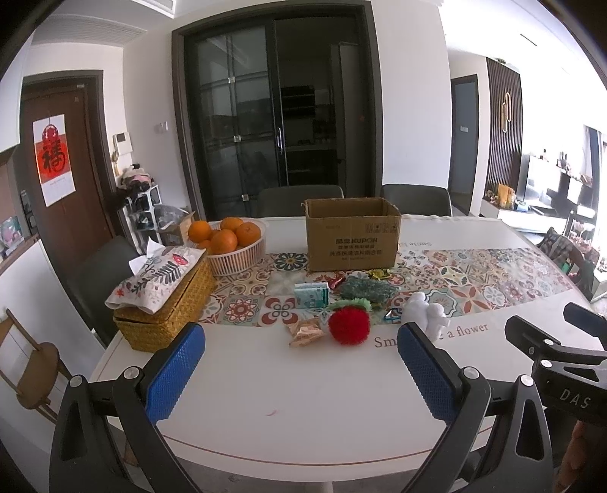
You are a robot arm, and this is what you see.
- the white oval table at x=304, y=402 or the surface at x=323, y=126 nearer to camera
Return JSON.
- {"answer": "white oval table at x=304, y=402"}
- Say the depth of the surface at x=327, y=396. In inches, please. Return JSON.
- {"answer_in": 12.6}
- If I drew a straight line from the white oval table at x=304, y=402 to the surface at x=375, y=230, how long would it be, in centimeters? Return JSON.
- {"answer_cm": 40.8}
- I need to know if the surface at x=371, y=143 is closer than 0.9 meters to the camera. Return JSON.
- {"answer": false}
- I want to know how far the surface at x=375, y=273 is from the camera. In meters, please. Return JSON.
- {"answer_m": 0.560}
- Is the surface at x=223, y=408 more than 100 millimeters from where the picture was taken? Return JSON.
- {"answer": true}
